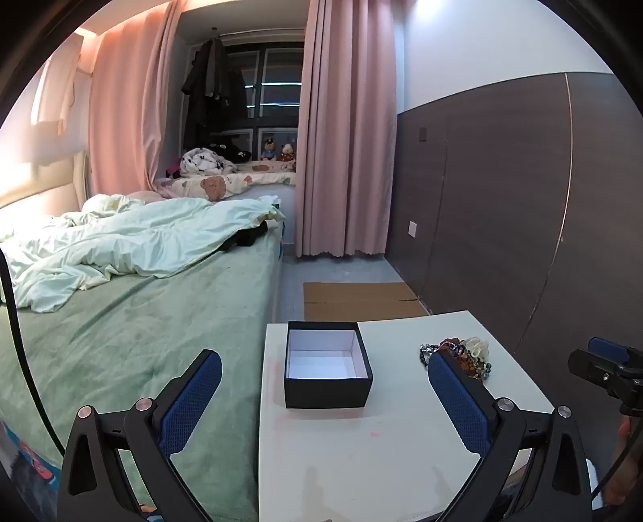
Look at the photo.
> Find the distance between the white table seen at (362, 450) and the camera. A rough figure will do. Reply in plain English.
Looks like 235 mm.
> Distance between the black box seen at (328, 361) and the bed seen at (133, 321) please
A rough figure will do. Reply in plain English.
Roughly 408 mm.
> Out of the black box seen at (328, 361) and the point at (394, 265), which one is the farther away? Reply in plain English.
The point at (394, 265) sits farther back.
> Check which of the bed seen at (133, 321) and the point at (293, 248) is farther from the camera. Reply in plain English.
The point at (293, 248), it's more distant.
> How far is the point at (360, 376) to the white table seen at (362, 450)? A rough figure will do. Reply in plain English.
That's roughly 104 mm.
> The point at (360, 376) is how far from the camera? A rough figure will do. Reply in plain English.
Somewhere near 314 mm.
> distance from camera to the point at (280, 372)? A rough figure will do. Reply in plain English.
Roughly 342 mm from the viewpoint.
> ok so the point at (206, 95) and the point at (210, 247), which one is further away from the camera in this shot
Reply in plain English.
The more distant is the point at (206, 95).
